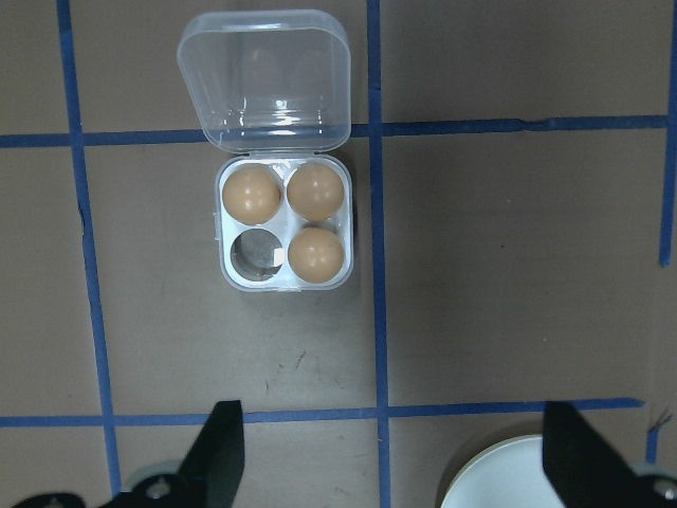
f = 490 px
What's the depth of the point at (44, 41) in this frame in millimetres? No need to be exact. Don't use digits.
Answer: three hundred eighty millimetres
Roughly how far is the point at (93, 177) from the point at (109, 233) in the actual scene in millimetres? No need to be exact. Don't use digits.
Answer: forty-seven millimetres
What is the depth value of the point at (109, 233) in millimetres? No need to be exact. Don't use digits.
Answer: four hundred three millimetres
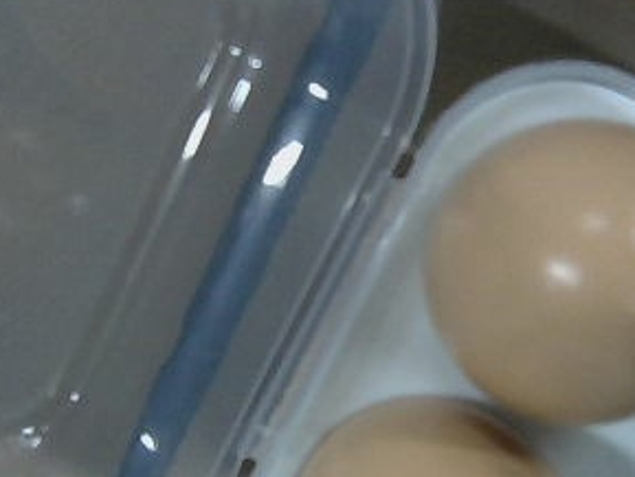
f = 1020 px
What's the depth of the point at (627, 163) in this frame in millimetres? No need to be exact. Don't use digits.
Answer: one hundred twenty-three millimetres
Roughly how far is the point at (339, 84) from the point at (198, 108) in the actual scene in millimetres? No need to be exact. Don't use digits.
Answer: twenty-five millimetres
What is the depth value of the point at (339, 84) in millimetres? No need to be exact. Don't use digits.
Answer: one hundred seventy-five millimetres
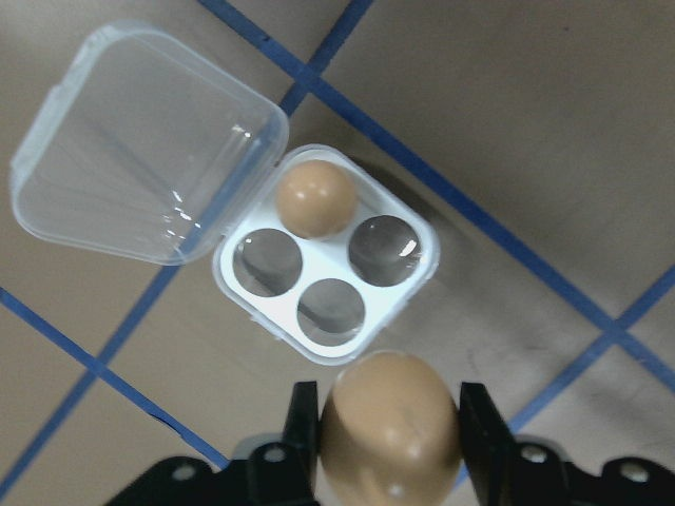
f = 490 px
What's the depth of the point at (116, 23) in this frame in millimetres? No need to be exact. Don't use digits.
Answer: two hundred eighty-one millimetres
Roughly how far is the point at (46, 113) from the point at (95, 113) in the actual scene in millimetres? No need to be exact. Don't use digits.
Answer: one hundred sixteen millimetres
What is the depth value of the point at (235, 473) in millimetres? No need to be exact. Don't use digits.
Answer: one hundred one millimetres
